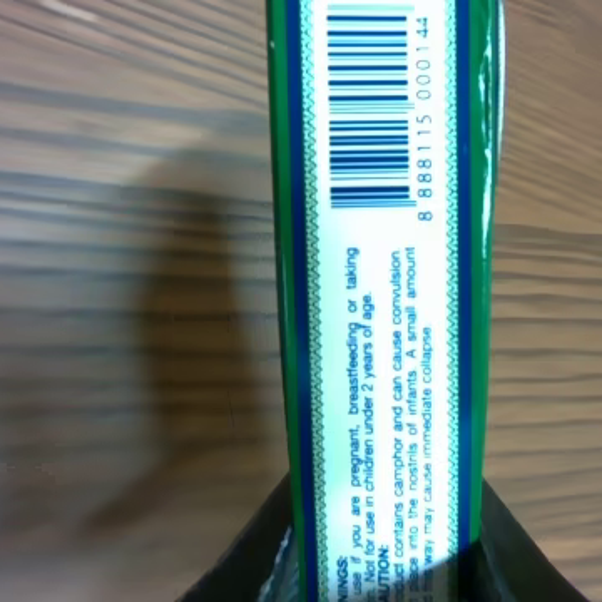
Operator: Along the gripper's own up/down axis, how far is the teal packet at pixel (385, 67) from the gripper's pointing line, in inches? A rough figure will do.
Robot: up: 3 inches
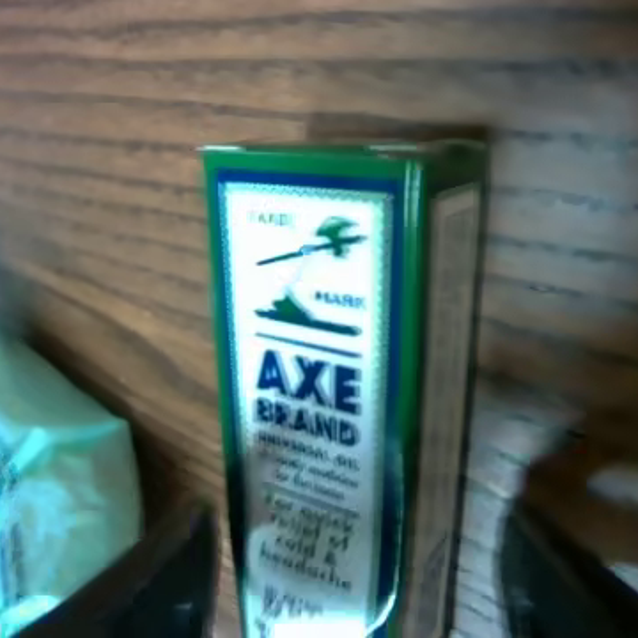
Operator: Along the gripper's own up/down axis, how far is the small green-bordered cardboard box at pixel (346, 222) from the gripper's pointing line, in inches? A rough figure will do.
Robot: up: 2 inches
